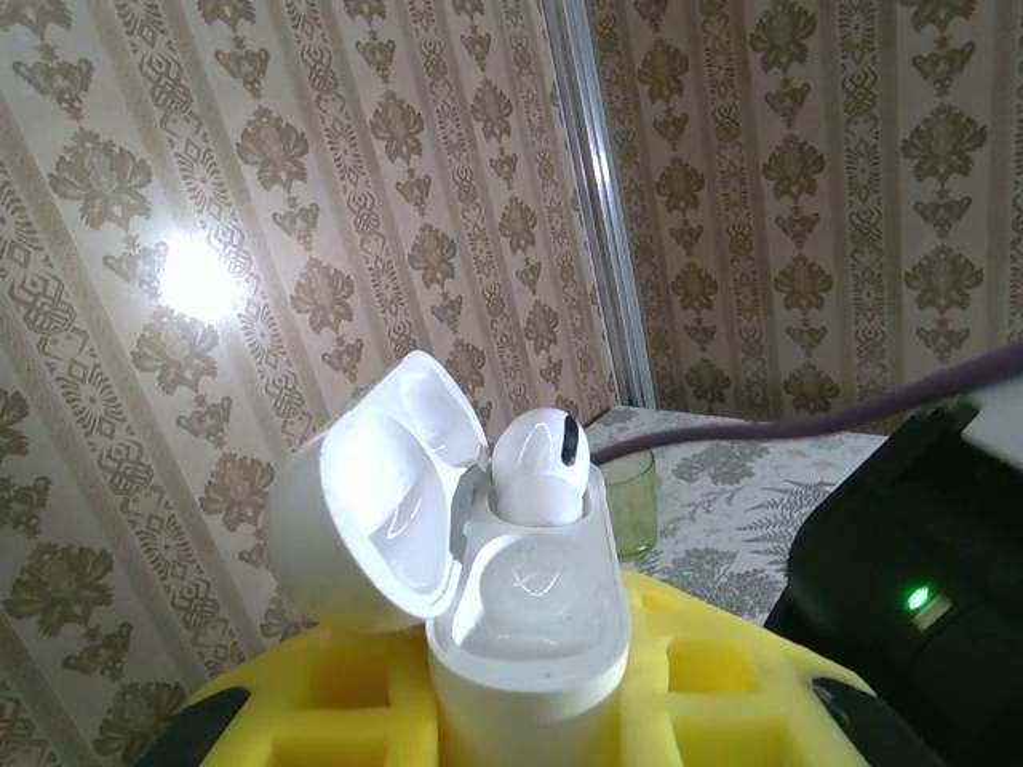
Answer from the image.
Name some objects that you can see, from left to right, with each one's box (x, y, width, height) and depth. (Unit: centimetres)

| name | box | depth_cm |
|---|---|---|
| white wireless earbud | [491, 409, 99, 117] | 9.1 |
| green glass cup | [599, 451, 60, 110] | 55.9 |
| black electronic device | [767, 403, 256, 364] | 14.2 |

